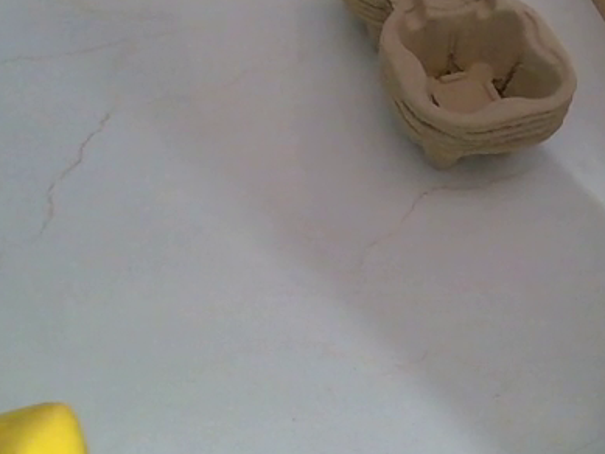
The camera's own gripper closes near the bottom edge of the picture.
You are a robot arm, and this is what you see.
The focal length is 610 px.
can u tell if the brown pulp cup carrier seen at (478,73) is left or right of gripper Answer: Should be right.
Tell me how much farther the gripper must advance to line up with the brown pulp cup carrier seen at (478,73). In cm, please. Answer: About 32.8 cm along the axis.
